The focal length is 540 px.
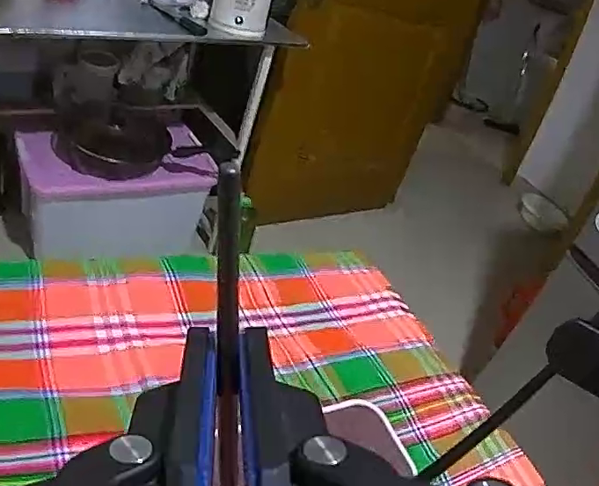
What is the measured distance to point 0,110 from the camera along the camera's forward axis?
1.265 metres

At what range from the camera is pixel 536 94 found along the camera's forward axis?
3.717 metres

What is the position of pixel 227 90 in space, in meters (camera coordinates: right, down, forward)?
(-0.213, -0.457, 1.573)

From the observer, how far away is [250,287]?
1.918 ft

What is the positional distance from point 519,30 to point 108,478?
421.0cm

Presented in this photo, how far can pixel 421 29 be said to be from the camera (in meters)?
1.762

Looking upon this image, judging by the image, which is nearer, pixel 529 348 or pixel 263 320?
pixel 263 320

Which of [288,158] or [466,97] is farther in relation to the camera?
[466,97]

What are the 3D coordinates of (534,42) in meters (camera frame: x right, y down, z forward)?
(1.862, -1.496, 3.708)

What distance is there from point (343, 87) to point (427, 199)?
102.5 cm

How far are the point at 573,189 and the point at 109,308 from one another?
2881mm

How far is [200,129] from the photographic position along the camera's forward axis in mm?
1621

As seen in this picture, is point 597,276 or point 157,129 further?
point 157,129

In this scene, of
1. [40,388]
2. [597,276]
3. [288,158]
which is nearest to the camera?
[40,388]

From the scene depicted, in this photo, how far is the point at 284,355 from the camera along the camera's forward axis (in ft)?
1.672

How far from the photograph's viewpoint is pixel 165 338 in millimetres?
481

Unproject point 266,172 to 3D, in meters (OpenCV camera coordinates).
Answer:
(-0.104, -0.227, 1.739)

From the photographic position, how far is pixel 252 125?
1.475m

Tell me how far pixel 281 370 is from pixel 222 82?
4.182ft

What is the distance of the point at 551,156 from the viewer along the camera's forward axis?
2.849 metres

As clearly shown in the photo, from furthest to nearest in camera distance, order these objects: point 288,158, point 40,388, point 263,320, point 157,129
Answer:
point 288,158, point 157,129, point 263,320, point 40,388

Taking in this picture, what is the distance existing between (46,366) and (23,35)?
826mm

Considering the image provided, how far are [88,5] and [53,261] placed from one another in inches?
36.73
